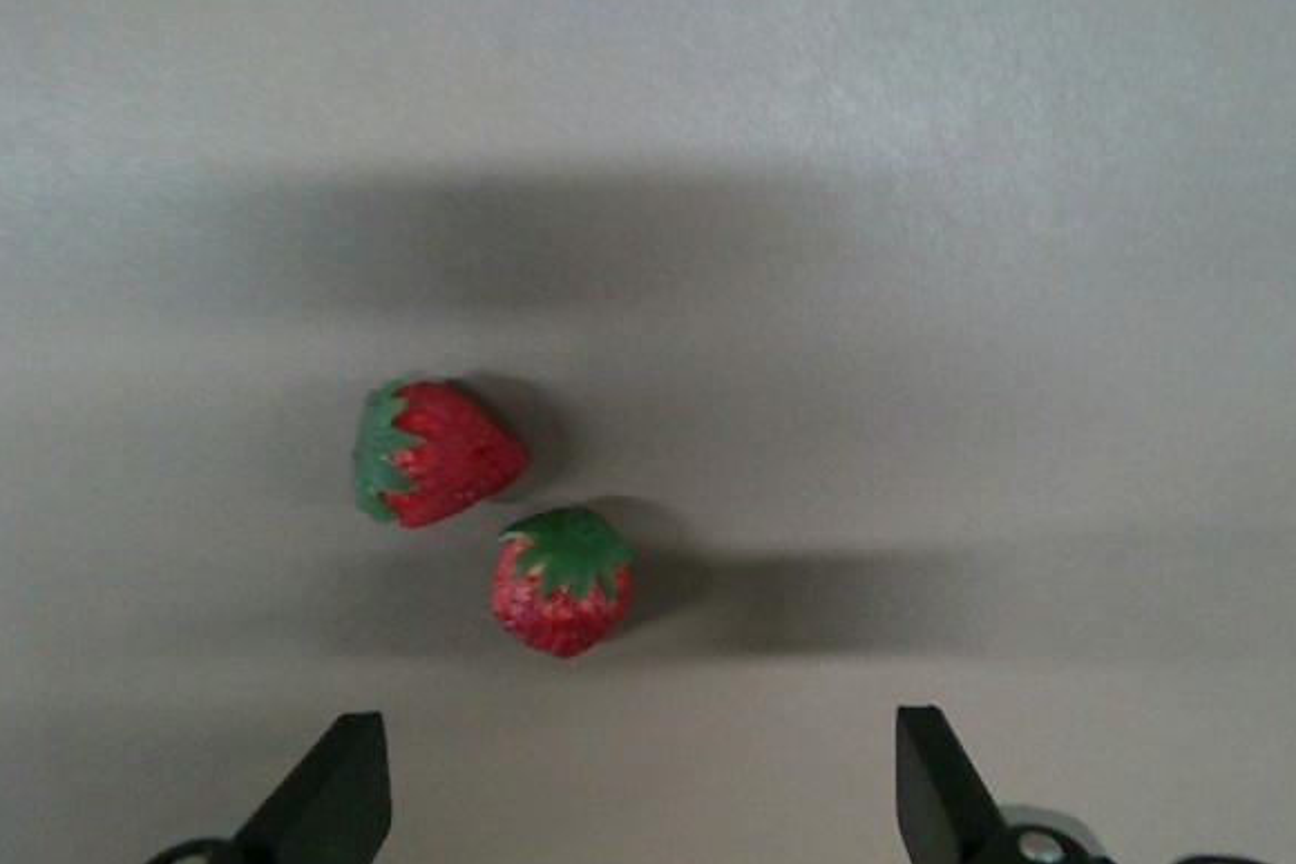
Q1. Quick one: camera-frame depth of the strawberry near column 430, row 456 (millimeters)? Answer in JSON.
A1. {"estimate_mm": 178}

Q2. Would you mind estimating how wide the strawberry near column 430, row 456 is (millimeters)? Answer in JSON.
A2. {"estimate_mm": 36}

